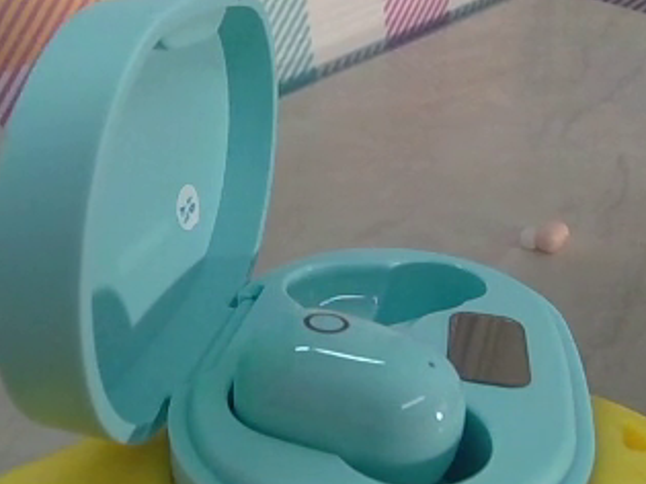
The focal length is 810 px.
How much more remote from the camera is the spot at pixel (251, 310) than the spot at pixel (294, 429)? 25 millimetres.
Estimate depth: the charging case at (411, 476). 67 millimetres.
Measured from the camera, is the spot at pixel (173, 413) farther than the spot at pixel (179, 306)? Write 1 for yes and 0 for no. 0
